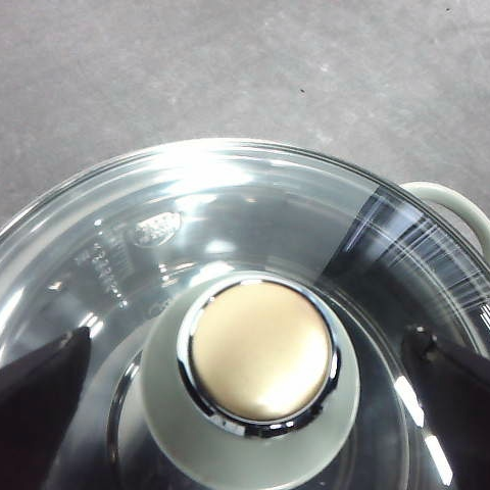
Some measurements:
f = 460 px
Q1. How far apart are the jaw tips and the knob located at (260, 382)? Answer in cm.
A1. 1.2cm.

